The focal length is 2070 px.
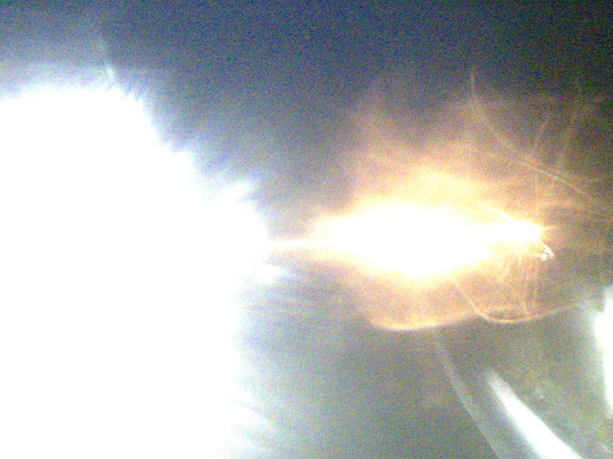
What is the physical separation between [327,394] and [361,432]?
318 centimetres

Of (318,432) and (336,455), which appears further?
(318,432)

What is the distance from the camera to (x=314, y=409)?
16673mm

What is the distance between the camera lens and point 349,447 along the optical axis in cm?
1396

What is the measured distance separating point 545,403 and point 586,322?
2.39 metres

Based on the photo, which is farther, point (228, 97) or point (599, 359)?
point (228, 97)

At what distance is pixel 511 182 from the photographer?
14.0 meters

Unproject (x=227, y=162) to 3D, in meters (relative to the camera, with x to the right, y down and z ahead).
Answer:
(-2.70, -2.27, 71.05)

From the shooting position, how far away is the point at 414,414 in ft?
53.5

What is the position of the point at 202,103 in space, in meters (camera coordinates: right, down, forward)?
(-3.56, -4.28, 70.95)

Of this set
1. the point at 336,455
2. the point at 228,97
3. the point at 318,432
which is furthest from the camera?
the point at 228,97

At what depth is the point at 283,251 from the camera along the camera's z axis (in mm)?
71266

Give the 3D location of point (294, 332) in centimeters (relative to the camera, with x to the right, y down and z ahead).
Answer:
(-43, 354, 7114)

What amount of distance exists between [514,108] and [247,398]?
4479 mm

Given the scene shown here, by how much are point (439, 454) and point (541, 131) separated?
2264mm

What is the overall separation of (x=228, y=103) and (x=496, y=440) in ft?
189

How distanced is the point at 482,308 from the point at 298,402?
363 centimetres

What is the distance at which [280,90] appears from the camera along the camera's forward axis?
71137mm

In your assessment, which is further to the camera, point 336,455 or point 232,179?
point 232,179

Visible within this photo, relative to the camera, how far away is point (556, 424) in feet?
47.2

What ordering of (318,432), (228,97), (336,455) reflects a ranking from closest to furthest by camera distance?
(336,455) → (318,432) → (228,97)

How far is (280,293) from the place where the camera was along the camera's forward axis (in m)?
71.2

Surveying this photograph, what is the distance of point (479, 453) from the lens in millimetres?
13690
